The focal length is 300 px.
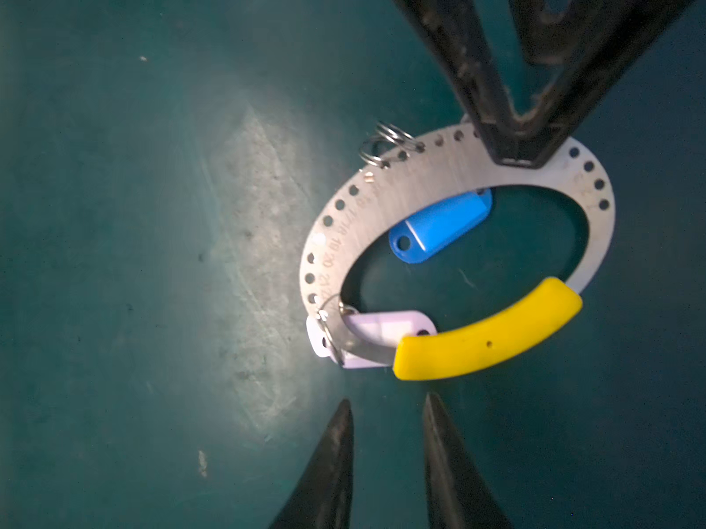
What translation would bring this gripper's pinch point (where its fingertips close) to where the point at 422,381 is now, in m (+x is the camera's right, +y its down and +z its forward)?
(0.022, 0.003, 0.036)

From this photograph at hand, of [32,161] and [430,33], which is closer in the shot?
[430,33]

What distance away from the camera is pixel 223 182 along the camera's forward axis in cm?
15.3

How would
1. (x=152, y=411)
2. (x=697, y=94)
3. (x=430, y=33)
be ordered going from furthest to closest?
(x=152, y=411) > (x=697, y=94) > (x=430, y=33)

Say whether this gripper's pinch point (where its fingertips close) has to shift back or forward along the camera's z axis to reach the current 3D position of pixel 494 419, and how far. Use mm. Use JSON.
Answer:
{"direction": "forward", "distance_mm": 29}

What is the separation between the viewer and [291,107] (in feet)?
0.477

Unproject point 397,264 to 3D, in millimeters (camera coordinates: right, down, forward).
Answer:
(21, -1, 135)

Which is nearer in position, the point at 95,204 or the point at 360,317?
the point at 360,317

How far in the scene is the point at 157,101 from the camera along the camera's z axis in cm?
16.2

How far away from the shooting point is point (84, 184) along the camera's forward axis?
0.559 feet

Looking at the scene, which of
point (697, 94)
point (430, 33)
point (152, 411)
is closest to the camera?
point (430, 33)

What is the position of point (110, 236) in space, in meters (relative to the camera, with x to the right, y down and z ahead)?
(-0.125, -0.015, 0.167)

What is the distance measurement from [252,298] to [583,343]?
0.150 metres

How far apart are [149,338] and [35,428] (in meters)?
0.077

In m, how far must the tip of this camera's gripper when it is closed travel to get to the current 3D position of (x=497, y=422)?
0.063

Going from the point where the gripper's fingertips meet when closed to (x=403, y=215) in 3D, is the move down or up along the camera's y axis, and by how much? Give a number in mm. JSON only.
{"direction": "up", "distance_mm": 64}

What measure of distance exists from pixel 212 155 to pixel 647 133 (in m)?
0.201

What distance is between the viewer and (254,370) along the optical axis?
150 millimetres

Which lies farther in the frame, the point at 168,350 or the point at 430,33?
the point at 168,350

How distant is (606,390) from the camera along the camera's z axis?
0.117 meters

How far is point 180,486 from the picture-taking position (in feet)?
0.519

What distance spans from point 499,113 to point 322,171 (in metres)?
0.085

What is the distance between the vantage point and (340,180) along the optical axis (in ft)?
0.460

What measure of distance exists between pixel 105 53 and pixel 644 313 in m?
0.290

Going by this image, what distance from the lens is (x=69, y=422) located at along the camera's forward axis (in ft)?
0.562

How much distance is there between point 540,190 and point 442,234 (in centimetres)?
4.8

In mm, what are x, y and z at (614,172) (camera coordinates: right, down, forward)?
(113, -37, 115)
